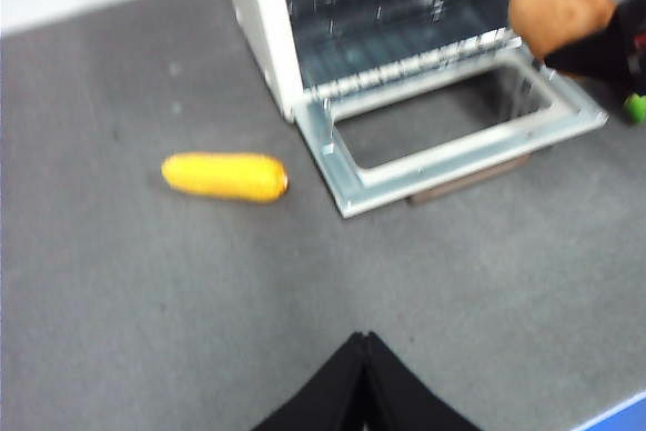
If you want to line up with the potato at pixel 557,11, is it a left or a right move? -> right
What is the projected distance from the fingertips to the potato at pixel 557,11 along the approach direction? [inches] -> 13
